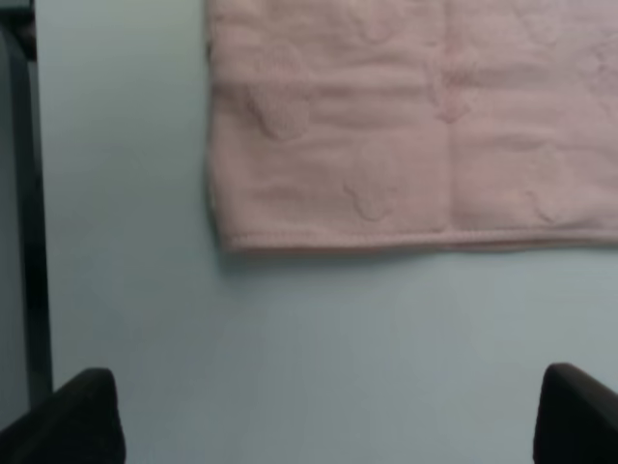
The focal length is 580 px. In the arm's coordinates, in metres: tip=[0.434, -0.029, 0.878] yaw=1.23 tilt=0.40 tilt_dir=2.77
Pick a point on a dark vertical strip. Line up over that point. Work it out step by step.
Dark vertical strip: at (24, 193)
Where the gripper would land: (312, 303)
Gap right in the picture ≈ -0.133 m
Gap up in the picture ≈ 0.051 m
Picture right, in the arm's axes = (cos(yaw), sin(yaw)) = (cos(1.23), sin(1.23)) = (0.334, 0.942)
Picture up, in the arm's axes = (-sin(yaw), cos(yaw)) = (-0.942, 0.334)
Move = gap right * picture right + gap up * picture up = -0.133 * (0.334, 0.942) + 0.051 * (-0.942, 0.334) = (-0.092, -0.108) m
Target = tip + move = (0.434, -0.029) + (-0.092, -0.108) = (0.342, -0.137) m
Distance to move = sqrt((-0.092)^2 + (-0.108)^2) = 0.142 m
Already lined up (within 0.02 m)? 0.142 >= 0.02, so no
